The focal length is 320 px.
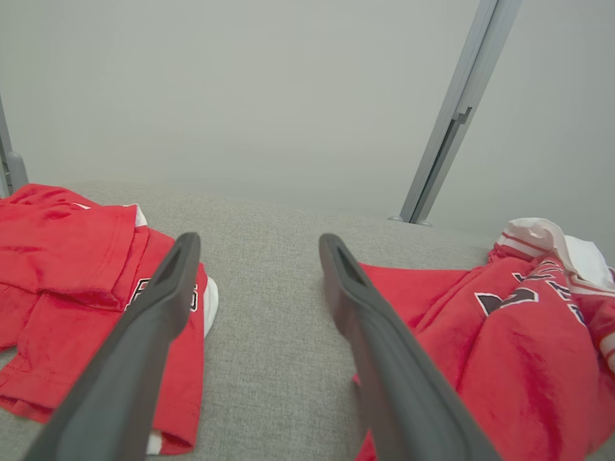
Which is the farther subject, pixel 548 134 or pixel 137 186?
pixel 548 134

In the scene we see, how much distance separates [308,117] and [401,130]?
19.5 cm

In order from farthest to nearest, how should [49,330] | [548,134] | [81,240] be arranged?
1. [548,134]
2. [81,240]
3. [49,330]

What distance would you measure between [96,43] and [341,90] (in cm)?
50.5

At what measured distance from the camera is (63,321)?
0.184m

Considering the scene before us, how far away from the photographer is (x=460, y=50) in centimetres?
60.5

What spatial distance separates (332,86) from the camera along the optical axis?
2.072 feet

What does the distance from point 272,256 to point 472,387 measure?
18.7 cm

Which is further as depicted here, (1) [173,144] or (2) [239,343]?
(1) [173,144]

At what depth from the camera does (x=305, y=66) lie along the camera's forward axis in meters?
0.612

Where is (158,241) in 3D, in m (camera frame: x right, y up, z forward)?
(-0.134, -0.010, 0.271)

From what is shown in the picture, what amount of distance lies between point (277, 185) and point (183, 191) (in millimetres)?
334

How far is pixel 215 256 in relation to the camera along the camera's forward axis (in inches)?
11.65

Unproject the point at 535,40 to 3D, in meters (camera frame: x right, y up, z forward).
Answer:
(0.409, 0.344, 0.595)

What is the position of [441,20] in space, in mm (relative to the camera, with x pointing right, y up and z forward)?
(239, 376, 580)

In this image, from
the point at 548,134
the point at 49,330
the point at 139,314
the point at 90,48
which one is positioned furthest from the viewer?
the point at 548,134

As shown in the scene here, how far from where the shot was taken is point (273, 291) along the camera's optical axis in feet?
0.883

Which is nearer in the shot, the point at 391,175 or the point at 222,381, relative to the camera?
the point at 222,381

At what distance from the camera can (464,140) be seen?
2.261 ft

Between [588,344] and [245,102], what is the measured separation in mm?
624

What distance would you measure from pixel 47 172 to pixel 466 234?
0.925 m

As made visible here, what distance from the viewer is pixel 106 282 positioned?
20.1 cm

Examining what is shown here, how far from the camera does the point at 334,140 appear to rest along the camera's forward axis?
68.5 cm
